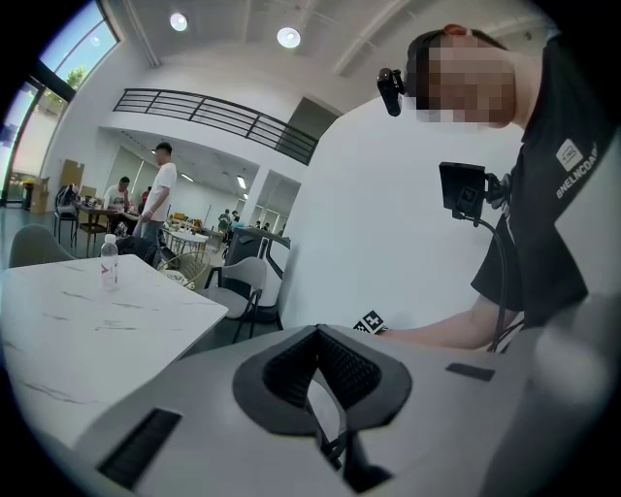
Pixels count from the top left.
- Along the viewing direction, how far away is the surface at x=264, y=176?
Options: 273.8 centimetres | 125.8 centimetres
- 273.8 centimetres
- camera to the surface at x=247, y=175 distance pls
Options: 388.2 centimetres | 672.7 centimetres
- 388.2 centimetres
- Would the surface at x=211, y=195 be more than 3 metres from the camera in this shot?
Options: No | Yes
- Yes
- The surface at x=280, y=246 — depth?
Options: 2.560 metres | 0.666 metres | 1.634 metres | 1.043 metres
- 1.634 metres
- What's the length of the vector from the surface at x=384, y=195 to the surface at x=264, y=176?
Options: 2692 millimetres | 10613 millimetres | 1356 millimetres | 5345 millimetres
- 2692 millimetres
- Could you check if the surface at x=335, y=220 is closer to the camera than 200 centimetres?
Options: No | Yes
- Yes
